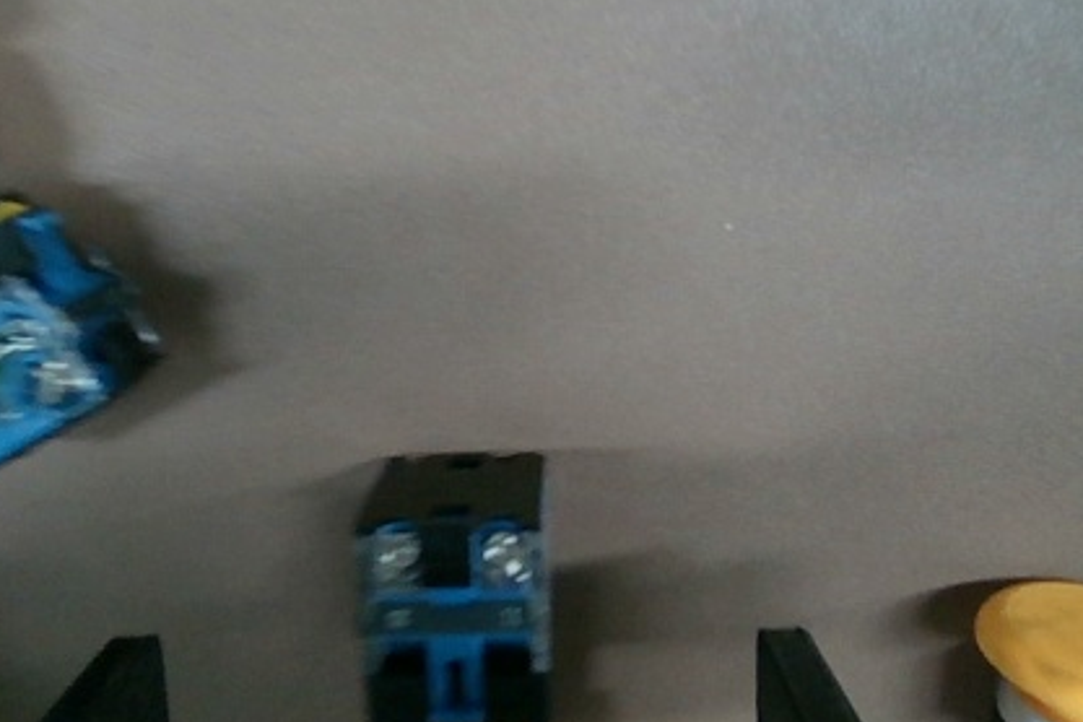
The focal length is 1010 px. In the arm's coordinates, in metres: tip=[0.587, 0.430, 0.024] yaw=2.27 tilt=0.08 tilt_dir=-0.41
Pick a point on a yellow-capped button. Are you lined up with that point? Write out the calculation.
Yellow-capped button: pixel (458, 632)
Spot straight below the gripper: (461, 650)
Offset right in the picture ≈ 0.001 m
Offset up in the picture ≈ 0.007 m
Picture right, in the arm's axes = (cos(yaw), sin(yaw)) = (cos(2.27), sin(2.27)) = (-0.644, 0.765)
Picture up, in the arm's axes = (-sin(yaw), cos(yaw)) = (-0.765, -0.644)
Move = offset right × picture right + offset up × picture up = 0.001 × (-0.644, 0.765) + 0.007 × (-0.765, -0.644) = (-0.006, -0.004) m
Target = tip + move = (0.587, 0.430) + (-0.006, -0.004) = (0.581, 0.426) m
Length of the move = √((-0.006)² + (-0.004)²) = 0.007 m
Lined up (within 0.02 m)? 0.007 < 0.02, so yes
